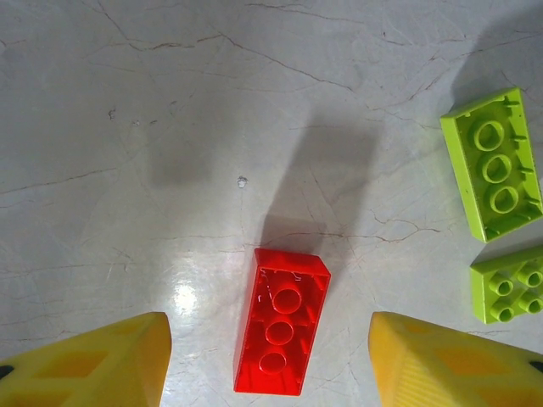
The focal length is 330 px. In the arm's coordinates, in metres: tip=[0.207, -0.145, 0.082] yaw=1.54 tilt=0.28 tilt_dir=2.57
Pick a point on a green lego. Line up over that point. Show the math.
Green lego: at (487, 139)
Going straight down, the gripper lands at: (251, 261)
Offset right in the image: about 0.107 m
Offset up in the image: about 0.050 m
Image right, in the arm's axes = (cos(yaw), sin(yaw)) = (cos(1.54), sin(1.54)) = (0.031, 1.000)
Image up, in the arm's axes = (-sin(yaw), cos(yaw)) = (-1.000, 0.031)
Move = offset right * image right + offset up * image up = 0.107 * (0.031, 1.000) + 0.050 * (-1.000, 0.031) = (-0.047, 0.109) m
New position = tip + move = (0.207, -0.145) + (-0.047, 0.109) = (0.160, -0.036) m
Distance to move = sqrt((-0.047)^2 + 0.109^2) = 0.119 m
Already lined up (within 0.02 m)? 0.119 >= 0.02, so no
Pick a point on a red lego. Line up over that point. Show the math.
Red lego: at (289, 288)
Going straight down, the gripper lands at: (251, 261)
Offset right in the image: about 0.015 m
Offset up in the image: about -0.012 m
Image right, in the arm's axes = (cos(yaw), sin(yaw)) = (cos(1.54), sin(1.54)) = (0.031, 1.000)
Image up, in the arm's axes = (-sin(yaw), cos(yaw)) = (-1.000, 0.031)
Move = offset right * image right + offset up * image up = 0.015 * (0.031, 1.000) + (-0.012) * (-1.000, 0.031) = (0.012, 0.015) m
New position = tip + move = (0.207, -0.145) + (0.012, 0.015) = (0.219, -0.130) m
Distance to move = sqrt(0.012^2 + 0.015^2) = 0.019 m
Already lined up (within 0.02 m)? 0.019 < 0.02, so yes
